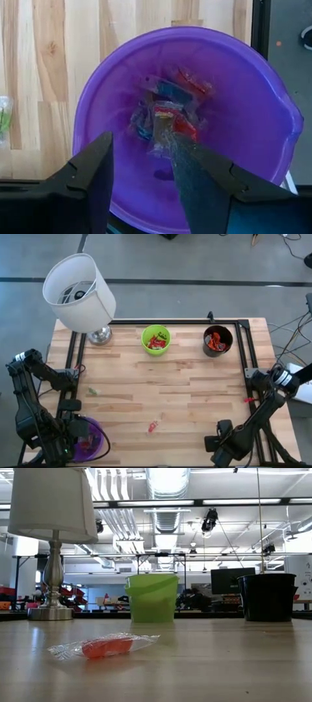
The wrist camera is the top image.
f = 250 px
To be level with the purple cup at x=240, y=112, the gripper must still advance 0.115 meters.
